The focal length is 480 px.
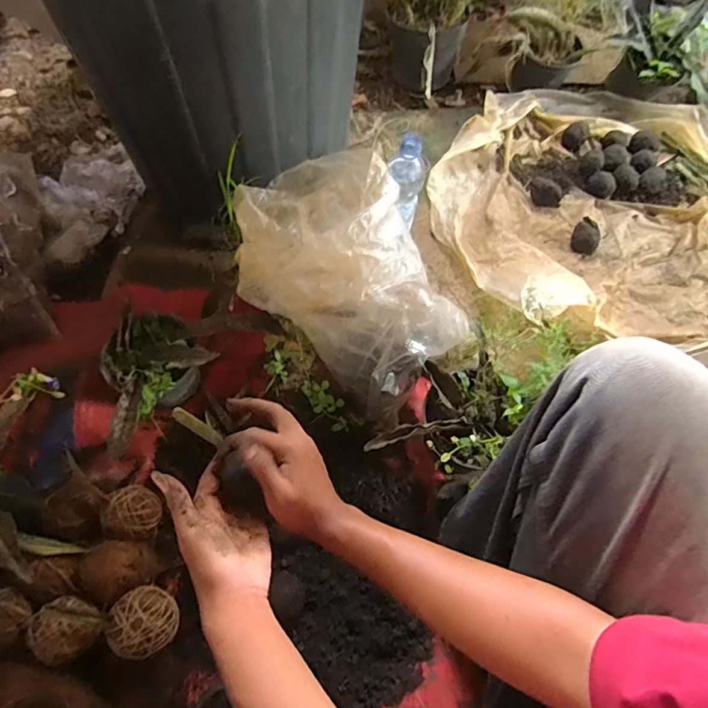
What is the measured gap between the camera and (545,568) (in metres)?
0.388

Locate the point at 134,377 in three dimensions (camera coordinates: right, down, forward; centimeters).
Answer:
(-30.5, 3.3, 66.3)

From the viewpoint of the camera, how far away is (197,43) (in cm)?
53.6

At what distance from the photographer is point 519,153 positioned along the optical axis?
40.57 inches

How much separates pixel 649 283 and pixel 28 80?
141.0cm

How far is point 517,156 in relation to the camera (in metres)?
1.028

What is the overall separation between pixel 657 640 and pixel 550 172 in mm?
940

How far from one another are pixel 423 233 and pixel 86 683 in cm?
86.5

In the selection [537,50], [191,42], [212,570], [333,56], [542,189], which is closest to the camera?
[212,570]

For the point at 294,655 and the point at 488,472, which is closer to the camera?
the point at 294,655

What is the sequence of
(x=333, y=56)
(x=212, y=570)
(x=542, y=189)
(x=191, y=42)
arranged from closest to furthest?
(x=212, y=570), (x=191, y=42), (x=333, y=56), (x=542, y=189)

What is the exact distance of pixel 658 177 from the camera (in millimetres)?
997

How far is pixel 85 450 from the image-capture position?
71.8 cm

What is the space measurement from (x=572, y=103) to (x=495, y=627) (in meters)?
1.152

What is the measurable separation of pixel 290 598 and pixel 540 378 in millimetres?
426

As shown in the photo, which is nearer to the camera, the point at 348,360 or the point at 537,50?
the point at 348,360

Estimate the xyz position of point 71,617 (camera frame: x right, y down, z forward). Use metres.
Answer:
(-0.331, 0.310, 0.562)

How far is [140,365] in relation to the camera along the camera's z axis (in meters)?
0.678

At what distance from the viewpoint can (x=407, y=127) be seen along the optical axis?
1.063m

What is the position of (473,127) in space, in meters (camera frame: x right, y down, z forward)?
(0.256, -0.485, 1.023)

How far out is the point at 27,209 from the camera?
82.4cm

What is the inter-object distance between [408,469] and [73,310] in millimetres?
633

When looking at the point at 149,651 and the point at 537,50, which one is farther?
the point at 537,50
